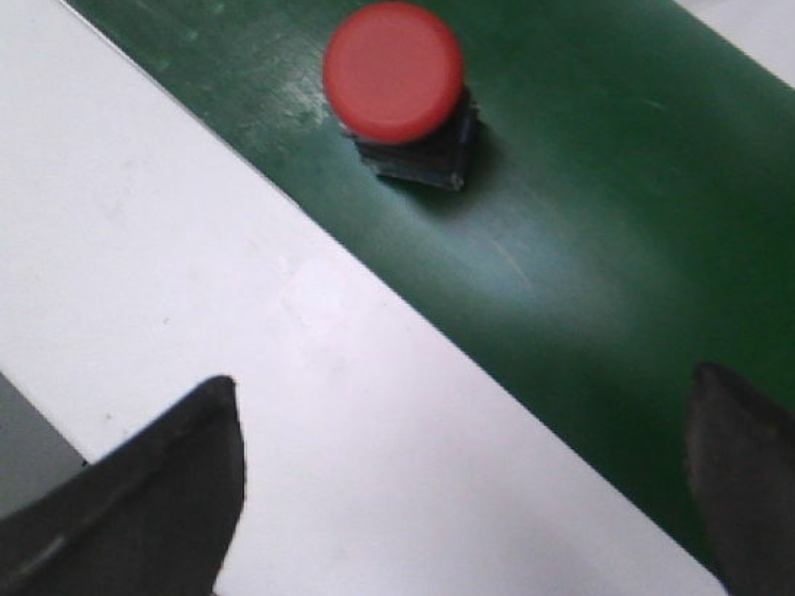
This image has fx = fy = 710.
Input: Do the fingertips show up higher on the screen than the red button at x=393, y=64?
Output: No.
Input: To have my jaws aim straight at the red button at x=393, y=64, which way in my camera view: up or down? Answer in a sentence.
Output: Nudge it up.
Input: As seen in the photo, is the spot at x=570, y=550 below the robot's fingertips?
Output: Yes.
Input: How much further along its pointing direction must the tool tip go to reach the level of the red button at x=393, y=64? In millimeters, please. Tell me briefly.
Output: 101 mm forward.
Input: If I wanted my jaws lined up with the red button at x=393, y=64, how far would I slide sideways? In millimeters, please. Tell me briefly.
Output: Around 22 mm to the left.
